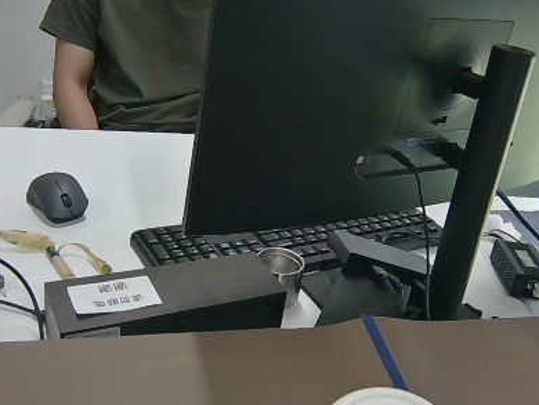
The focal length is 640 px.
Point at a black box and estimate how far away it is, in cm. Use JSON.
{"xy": [224, 292], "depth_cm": 64.3}
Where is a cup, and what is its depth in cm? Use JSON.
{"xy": [286, 264], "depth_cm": 75.6}
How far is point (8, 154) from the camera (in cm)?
100.3
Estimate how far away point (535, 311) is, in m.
0.809
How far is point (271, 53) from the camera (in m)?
0.532
